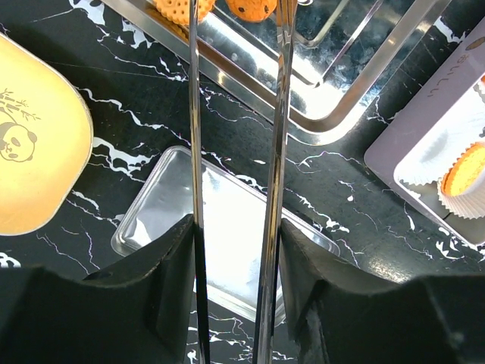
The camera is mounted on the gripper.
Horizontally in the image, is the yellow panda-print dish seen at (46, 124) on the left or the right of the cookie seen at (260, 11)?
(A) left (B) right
A
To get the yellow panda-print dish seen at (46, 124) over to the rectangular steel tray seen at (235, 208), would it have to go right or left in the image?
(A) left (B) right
B
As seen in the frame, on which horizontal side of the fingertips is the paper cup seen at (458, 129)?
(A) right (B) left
A
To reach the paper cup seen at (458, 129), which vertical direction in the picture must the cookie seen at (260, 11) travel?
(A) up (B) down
B
